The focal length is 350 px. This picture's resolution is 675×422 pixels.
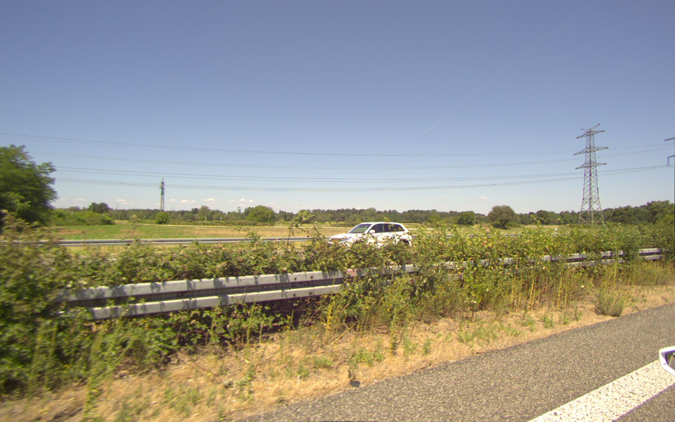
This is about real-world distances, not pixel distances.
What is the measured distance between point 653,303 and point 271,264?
6.70 metres

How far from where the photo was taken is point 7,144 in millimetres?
54979

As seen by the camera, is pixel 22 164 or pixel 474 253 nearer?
pixel 474 253

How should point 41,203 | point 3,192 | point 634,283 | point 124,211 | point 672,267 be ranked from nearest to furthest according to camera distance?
point 124,211 < point 634,283 < point 672,267 < point 3,192 < point 41,203

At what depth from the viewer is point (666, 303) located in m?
6.05

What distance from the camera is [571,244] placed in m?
7.20

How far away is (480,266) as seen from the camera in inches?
228

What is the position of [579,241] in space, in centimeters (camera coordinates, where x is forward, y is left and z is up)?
(774, -535, -60)

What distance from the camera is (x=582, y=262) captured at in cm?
737

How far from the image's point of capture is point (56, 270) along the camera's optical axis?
3.22 m

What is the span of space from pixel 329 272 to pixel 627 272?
7.98 metres

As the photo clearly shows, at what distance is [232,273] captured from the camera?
3.84m

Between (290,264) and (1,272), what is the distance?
8.73 ft

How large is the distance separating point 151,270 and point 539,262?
6.45m

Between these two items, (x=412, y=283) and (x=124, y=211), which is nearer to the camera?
(x=124, y=211)

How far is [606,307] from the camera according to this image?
5538mm

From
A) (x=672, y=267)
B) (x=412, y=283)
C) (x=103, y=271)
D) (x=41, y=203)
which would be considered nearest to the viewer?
(x=103, y=271)

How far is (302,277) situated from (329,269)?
1.35ft

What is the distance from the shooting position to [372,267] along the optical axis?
15.4ft

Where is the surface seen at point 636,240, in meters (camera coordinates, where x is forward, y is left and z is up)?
(8.72, -7.48, -0.65)

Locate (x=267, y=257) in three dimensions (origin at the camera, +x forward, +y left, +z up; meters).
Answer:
(4.09, 0.85, -0.50)

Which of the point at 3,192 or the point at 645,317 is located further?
the point at 3,192

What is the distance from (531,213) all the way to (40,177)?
70656mm
